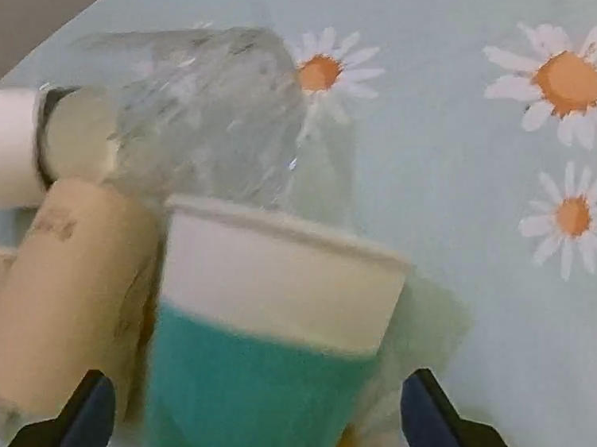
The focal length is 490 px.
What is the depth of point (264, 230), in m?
0.11
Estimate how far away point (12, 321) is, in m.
0.16
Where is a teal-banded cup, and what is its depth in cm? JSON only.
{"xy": [273, 307], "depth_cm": 10.9}
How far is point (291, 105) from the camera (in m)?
0.18
